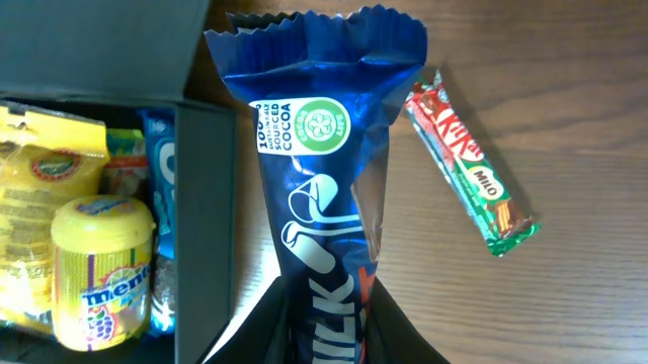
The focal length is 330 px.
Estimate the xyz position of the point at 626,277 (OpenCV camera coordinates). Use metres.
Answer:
(0.220, 0.070, 0.235)

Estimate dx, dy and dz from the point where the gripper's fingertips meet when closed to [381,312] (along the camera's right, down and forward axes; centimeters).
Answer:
(1.3, -0.6, -2.3)

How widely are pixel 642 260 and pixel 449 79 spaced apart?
18.9 centimetres

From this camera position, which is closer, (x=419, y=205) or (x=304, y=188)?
(x=304, y=188)

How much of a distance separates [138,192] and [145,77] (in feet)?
0.344

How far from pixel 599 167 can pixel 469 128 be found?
0.093 m

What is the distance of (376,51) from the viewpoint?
62 millimetres

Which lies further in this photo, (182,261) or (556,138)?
(556,138)

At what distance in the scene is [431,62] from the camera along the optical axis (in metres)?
0.233

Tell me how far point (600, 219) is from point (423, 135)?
0.458 ft

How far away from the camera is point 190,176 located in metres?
0.199

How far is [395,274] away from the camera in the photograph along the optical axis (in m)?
0.258

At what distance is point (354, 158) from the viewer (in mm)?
64

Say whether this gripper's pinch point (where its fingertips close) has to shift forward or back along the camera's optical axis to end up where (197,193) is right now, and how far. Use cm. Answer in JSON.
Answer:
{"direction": "forward", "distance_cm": 11.5}

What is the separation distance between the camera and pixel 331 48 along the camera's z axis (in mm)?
62

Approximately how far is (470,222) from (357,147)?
0.213 meters

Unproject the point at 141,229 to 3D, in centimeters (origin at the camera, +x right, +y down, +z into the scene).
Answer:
(-11.8, 3.2, 21.5)

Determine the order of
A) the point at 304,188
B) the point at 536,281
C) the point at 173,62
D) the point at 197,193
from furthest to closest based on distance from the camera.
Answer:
the point at 536,281 > the point at 197,193 > the point at 173,62 > the point at 304,188

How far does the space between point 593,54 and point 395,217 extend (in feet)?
0.568

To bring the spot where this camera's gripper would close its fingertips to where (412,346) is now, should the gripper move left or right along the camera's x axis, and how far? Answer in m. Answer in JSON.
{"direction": "right", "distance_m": 0.017}

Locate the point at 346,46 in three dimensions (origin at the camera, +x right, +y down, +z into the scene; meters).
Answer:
(0.005, -0.025, 0.062)

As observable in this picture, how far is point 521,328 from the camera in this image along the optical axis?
250 millimetres

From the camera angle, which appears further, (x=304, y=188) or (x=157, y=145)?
(x=157, y=145)

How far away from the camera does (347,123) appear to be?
62mm

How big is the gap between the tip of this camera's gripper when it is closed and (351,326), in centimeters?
2.2

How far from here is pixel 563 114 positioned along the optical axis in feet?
0.741

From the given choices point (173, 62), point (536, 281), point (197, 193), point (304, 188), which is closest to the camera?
point (304, 188)
